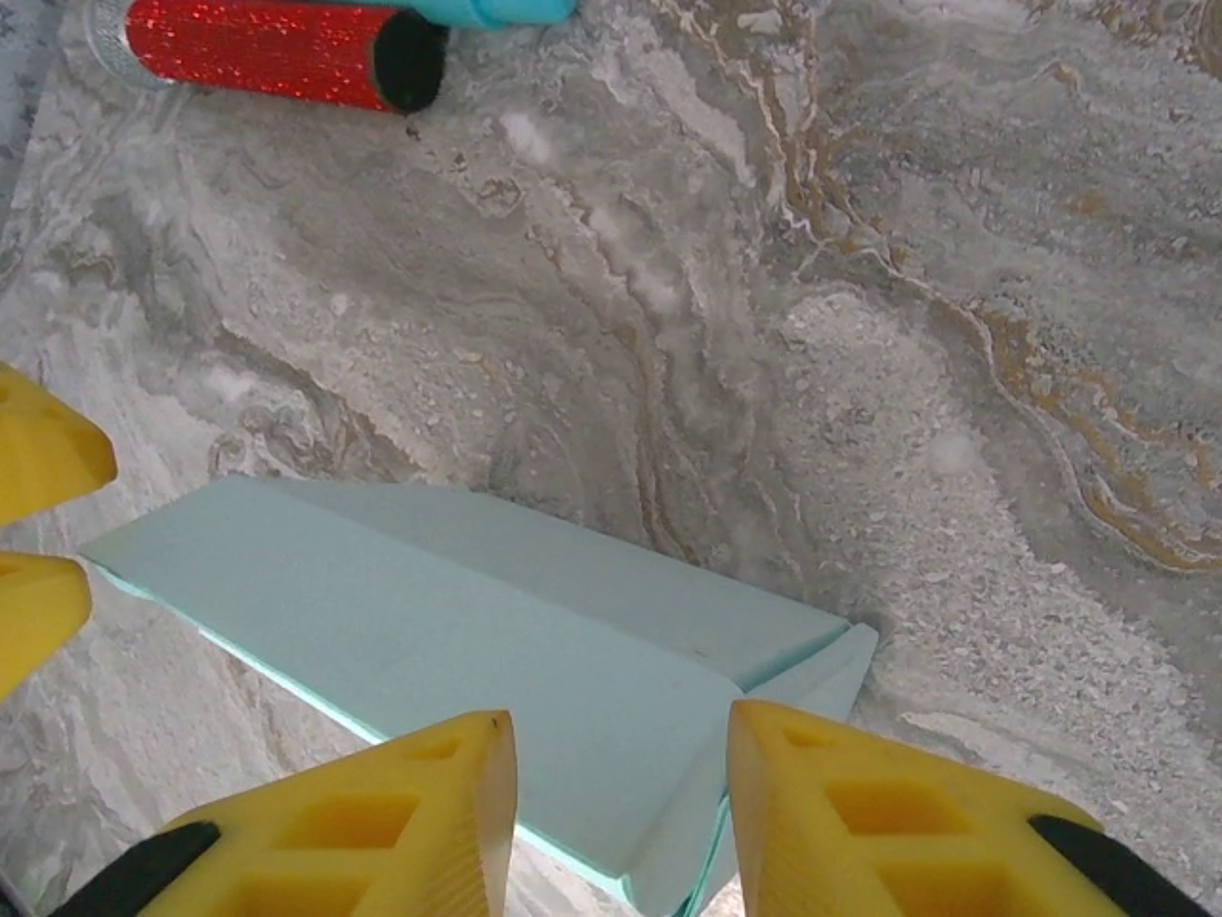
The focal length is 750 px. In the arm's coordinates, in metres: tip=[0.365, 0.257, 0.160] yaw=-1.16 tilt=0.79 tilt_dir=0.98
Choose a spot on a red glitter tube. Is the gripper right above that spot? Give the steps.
Red glitter tube: at (316, 52)
Where the gripper would land: (727, 705)
Offset right in the picture: about -0.190 m
Offset up in the picture: about 0.248 m
Picture right, in the arm's axes = (cos(yaw), sin(yaw)) = (cos(-1.16), sin(-1.16)) = (0.399, -0.917)
Picture up, in the arm's axes = (-sin(yaw), cos(yaw)) = (0.917, 0.399)
Move = offset right * picture right + offset up * picture up = -0.190 * (0.399, -0.917) + 0.248 * (0.917, 0.399) = (0.152, 0.273) m
New position = tip + move = (0.365, 0.257) + (0.152, 0.273) = (0.517, 0.530) m
Distance to move = sqrt(0.152^2 + 0.273^2) = 0.312 m
Lined up (within 0.02 m)? 0.312 >= 0.02, so no
